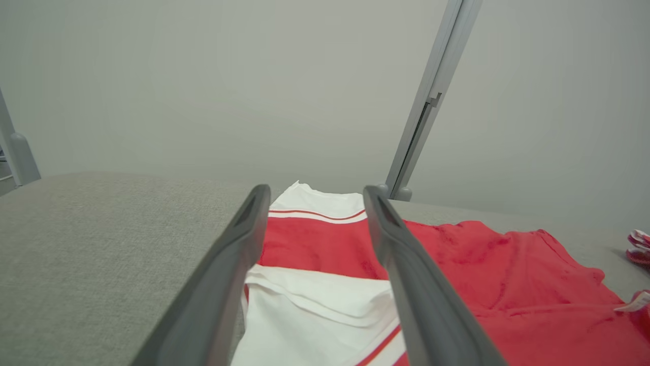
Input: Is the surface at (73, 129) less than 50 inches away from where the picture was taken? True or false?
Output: true
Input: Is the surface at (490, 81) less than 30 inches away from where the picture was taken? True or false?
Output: true
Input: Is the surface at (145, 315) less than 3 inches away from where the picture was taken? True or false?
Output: false
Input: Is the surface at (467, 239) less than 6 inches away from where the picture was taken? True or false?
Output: false
